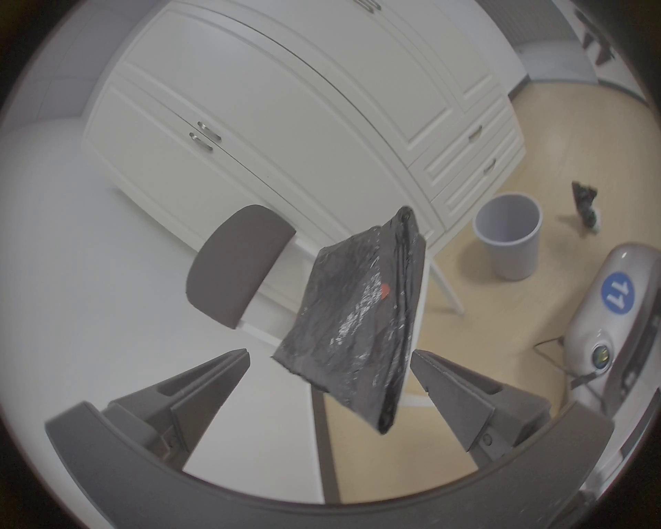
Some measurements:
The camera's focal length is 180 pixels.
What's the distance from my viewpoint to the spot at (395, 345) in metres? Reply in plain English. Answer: The distance between the lens and the spot at (395, 345) is 0.235 m.
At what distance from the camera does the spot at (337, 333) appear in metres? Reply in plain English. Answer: The distance between the lens and the spot at (337, 333) is 0.321 m.
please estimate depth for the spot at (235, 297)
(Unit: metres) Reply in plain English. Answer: The spot at (235, 297) sits 0.460 m from the camera.
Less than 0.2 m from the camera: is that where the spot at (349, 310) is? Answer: no
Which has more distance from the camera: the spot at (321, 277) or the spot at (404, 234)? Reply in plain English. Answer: Between the spot at (404, 234) and the spot at (321, 277), the more distant from the lens is the spot at (321, 277).
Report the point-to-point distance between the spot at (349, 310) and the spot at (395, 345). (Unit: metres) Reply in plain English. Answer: A string stretched from the spot at (349, 310) to the spot at (395, 345) would measure 0.118 m.
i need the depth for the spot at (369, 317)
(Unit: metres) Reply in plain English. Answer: From where the picture was taken, the spot at (369, 317) is about 0.301 m away.
